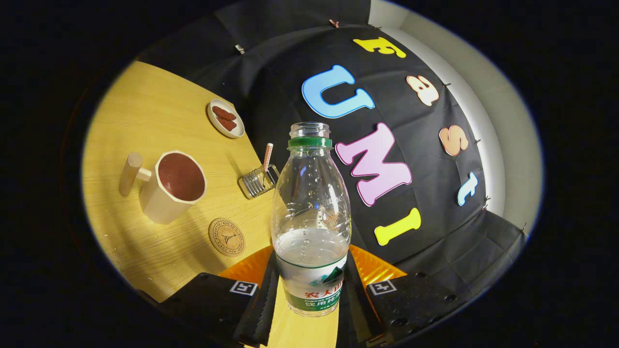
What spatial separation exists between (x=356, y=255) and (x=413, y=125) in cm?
83.1

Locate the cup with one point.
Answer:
[170, 192]

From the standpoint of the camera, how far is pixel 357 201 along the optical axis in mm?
705

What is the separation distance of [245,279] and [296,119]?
2.382 ft

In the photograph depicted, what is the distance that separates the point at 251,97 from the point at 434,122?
1.037 metres

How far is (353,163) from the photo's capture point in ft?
2.247

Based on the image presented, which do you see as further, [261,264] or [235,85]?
[235,85]

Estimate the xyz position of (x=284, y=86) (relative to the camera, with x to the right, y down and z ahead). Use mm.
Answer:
(-148, -551, 665)

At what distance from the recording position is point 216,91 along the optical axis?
2.199ft

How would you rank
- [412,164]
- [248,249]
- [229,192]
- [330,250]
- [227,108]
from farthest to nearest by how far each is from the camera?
[412,164], [227,108], [229,192], [248,249], [330,250]

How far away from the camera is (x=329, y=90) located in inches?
25.85

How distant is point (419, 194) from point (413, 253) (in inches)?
17.98

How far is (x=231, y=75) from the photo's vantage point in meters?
0.644

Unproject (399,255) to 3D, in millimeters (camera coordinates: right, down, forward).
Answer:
(516, 521, 747)

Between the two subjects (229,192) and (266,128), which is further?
(266,128)

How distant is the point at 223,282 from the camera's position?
2.47 inches

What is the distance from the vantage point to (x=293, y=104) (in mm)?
676

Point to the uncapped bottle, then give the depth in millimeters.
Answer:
(310, 217), 96 millimeters

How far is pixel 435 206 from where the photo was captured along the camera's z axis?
704mm

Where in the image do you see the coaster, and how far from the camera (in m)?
(227, 236), 0.267 m
